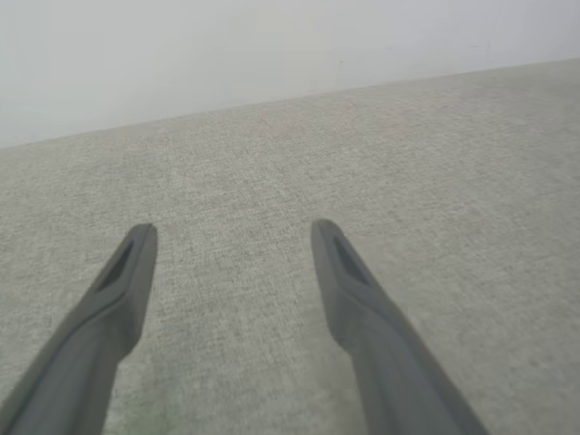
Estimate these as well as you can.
Operator: How far back from the lens is the spot at column 171, row 27? Reply in plain English.
Robot: Relative to the camera, the spot at column 171, row 27 sits at a depth of 413 millimeters.
Operator: Work out how far the spot at column 374, row 328 is from the camera's viewpoint. Reply in plain English.
Robot: From where the picture was taken, the spot at column 374, row 328 is about 74 millimeters away.
Operator: Where along the depth axis is the spot at column 153, row 64, counting from the camera? Reply in plain English.
Robot: In camera coordinates, the spot at column 153, row 64 has a depth of 429 millimeters.
Operator: please estimate depth for the spot at column 410, row 360
Reply in plain English.
Robot: From the viewpoint of this photo, the spot at column 410, row 360 is 67 millimeters away.
Operator: How much more remote from the camera is the spot at column 104, row 95 than the spot at column 282, row 404? Reply in plain English.
Robot: The distance from the camera to the spot at column 104, row 95 exceeds that to the spot at column 282, row 404 by 317 millimeters.
